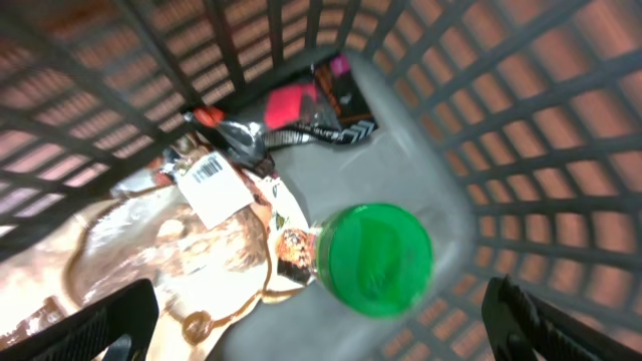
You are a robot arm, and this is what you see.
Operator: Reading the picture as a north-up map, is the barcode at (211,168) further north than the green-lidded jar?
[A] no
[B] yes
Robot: B
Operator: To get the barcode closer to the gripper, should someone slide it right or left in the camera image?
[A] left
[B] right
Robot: B
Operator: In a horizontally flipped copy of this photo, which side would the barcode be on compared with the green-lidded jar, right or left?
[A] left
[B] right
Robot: B
